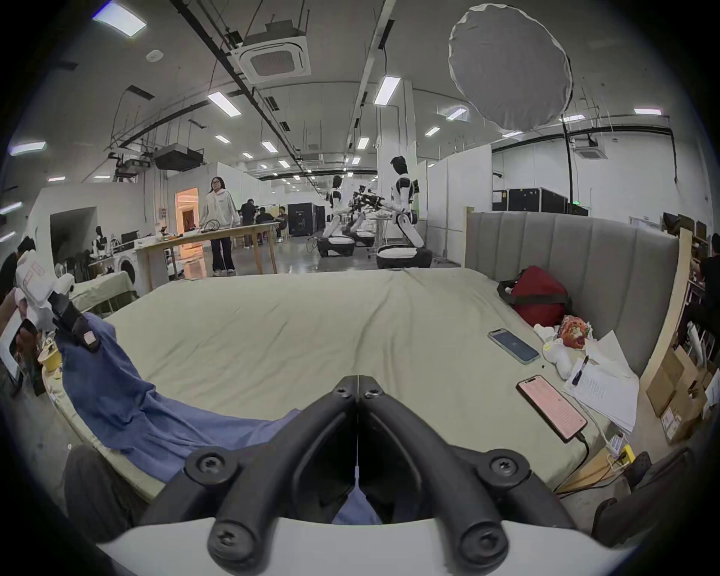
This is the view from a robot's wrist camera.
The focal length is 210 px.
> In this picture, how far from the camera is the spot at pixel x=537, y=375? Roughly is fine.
322 mm.
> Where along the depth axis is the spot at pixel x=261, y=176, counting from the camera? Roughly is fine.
7244 mm.
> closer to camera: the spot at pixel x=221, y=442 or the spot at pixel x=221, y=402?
The spot at pixel x=221, y=442.
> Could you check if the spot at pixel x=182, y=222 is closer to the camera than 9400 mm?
Yes.
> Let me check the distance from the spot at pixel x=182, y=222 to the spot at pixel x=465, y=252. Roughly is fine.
8595 mm.
